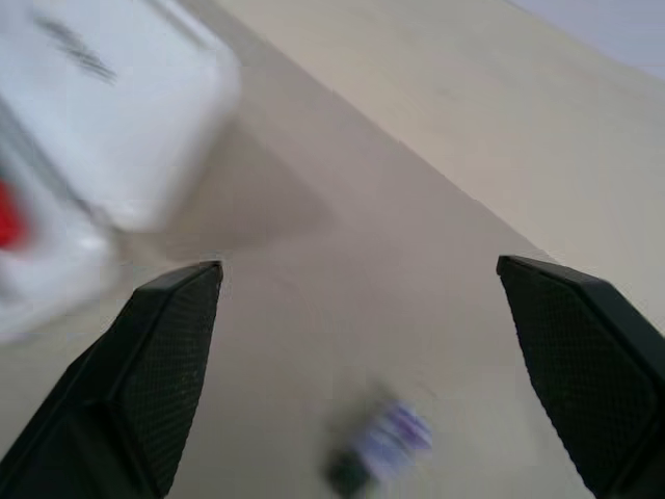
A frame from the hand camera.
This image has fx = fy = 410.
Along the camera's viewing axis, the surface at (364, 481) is 14.8 cm out.
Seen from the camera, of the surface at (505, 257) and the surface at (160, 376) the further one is the surface at (505, 257).
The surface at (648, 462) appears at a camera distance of 5.8 cm.
